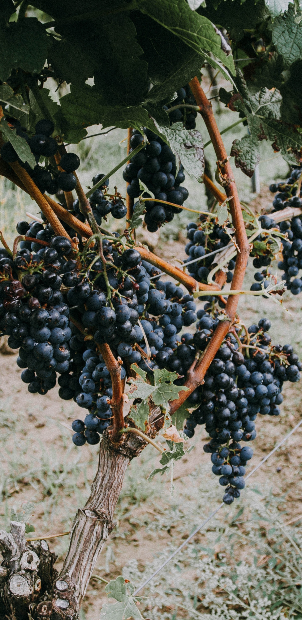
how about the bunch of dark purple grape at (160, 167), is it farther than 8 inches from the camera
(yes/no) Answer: yes
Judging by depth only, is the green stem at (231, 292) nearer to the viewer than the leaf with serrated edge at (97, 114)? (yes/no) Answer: no
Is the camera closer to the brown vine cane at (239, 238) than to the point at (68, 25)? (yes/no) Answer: no
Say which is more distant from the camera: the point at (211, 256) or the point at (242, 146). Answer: point at (211, 256)
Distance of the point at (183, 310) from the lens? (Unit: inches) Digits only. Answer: 20.8
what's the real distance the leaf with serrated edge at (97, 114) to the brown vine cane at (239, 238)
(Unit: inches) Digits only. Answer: 7.3
